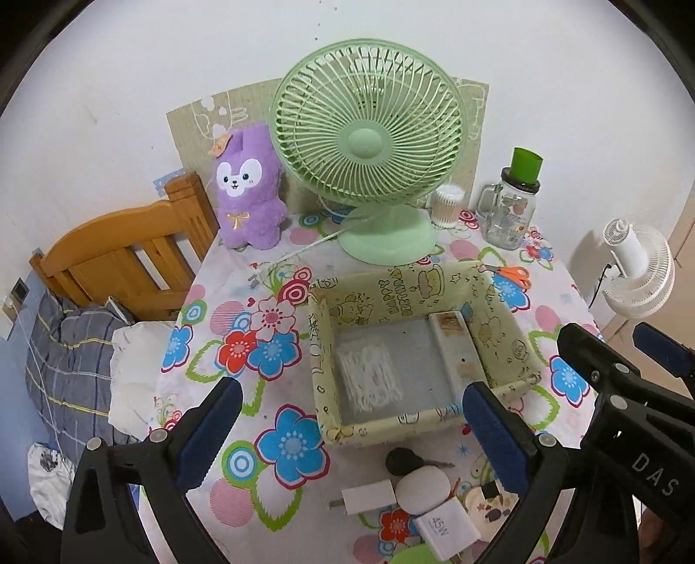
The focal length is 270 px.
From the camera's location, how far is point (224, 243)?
0.466m

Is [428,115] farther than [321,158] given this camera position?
No

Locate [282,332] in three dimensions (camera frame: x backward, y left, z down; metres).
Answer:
(-0.350, 0.092, 0.039)

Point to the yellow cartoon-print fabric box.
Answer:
(330, 330)

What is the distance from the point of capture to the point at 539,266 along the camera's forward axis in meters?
0.405

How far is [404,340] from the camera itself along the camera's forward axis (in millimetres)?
319

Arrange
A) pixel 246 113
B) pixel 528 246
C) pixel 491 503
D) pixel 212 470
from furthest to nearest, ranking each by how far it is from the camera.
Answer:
pixel 528 246
pixel 246 113
pixel 212 470
pixel 491 503

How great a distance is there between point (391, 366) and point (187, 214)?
494 millimetres

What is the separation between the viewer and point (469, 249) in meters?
0.435

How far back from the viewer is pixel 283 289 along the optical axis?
1.310ft

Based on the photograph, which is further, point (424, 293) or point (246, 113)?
point (246, 113)

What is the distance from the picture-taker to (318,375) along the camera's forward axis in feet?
0.676

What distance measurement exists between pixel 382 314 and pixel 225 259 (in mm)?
320

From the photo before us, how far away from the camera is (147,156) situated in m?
0.373

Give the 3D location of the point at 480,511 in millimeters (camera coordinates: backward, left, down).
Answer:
(-187, -133, 214)

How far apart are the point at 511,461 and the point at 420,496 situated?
195 millimetres

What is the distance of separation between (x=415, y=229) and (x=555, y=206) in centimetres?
43.3

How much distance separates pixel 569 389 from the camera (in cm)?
26.0
